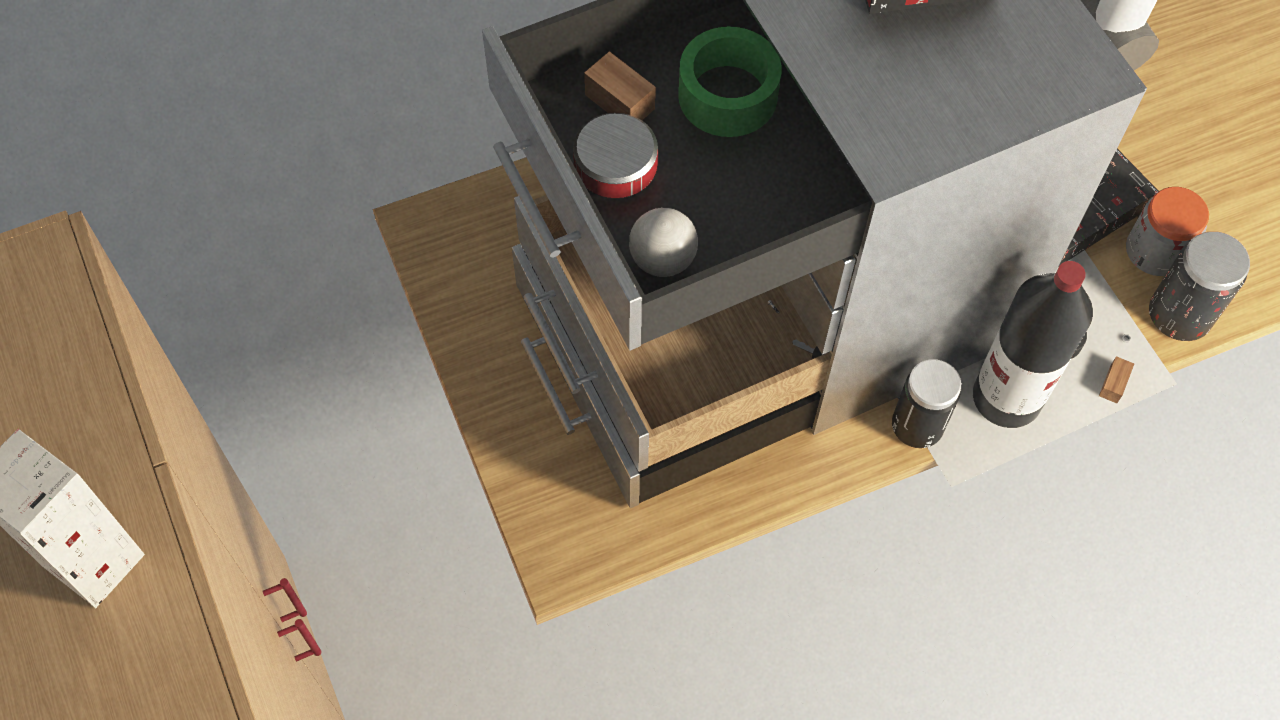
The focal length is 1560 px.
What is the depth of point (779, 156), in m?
1.59
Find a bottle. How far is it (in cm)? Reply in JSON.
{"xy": [1033, 346], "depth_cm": 174.5}
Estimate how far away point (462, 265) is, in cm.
202.9
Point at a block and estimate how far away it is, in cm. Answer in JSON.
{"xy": [1116, 380], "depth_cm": 193.6}
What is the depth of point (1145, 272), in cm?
202.6
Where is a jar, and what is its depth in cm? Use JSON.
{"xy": [1166, 229], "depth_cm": 194.3}
